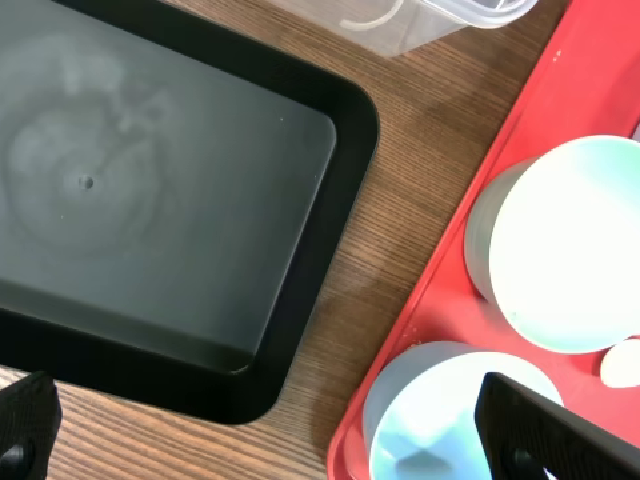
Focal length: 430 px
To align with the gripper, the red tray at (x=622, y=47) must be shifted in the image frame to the left.
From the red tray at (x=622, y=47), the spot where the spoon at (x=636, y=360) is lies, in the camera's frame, 3.4cm right, 20.2cm down and 2.9cm forward.
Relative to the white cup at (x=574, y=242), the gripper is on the left.
